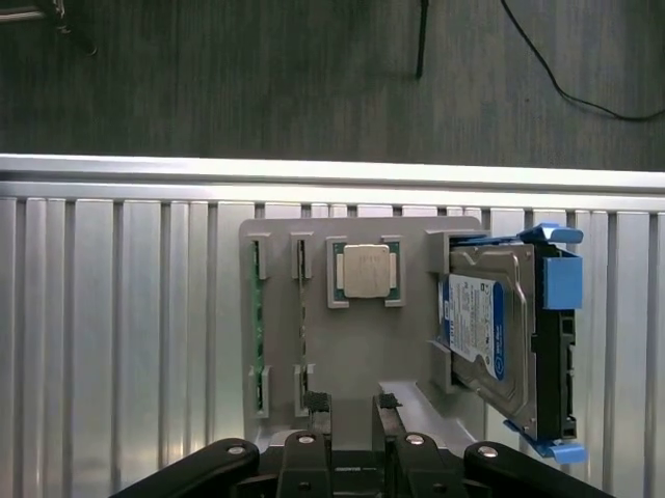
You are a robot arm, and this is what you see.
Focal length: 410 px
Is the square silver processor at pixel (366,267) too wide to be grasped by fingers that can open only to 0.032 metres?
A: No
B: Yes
B

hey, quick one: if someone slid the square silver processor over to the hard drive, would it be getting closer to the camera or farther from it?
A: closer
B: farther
A

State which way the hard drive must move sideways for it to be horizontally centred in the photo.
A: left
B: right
A

